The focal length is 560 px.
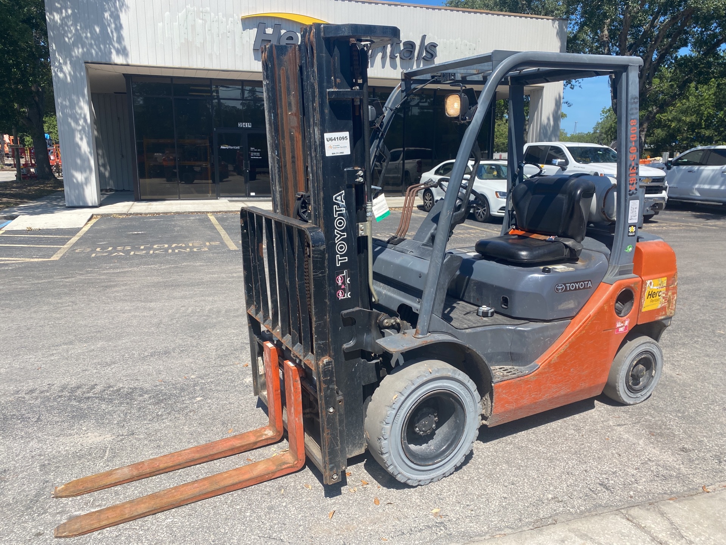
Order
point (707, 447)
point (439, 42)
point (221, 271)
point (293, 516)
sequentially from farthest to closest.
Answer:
point (439, 42)
point (221, 271)
point (707, 447)
point (293, 516)

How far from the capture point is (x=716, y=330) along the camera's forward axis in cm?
654

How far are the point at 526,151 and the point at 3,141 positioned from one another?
56.9 meters

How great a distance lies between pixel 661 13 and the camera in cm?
2077

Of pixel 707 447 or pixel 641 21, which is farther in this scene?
pixel 641 21

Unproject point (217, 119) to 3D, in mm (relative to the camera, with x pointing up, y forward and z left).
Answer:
(5696, 20906, 5427)

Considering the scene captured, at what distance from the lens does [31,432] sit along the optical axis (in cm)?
413

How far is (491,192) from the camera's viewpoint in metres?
14.6

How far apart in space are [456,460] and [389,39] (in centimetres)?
253

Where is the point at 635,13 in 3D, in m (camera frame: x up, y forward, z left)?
(9.37, 20.31, -9.88)

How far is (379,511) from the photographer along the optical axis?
10.6 ft

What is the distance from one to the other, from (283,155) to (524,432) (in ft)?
8.73

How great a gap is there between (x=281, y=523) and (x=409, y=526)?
714 mm

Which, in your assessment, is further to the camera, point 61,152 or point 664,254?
point 61,152

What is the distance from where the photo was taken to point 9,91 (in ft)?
62.8

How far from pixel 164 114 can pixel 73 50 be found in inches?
151

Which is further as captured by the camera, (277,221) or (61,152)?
(61,152)

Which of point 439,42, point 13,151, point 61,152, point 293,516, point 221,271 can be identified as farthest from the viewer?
point 13,151

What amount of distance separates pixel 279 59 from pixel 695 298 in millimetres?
7010

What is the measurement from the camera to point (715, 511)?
3252 mm

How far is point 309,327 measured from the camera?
3299 millimetres

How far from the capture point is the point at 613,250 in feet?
13.7

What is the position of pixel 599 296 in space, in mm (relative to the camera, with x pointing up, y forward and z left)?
(-176, 4043, -1710)
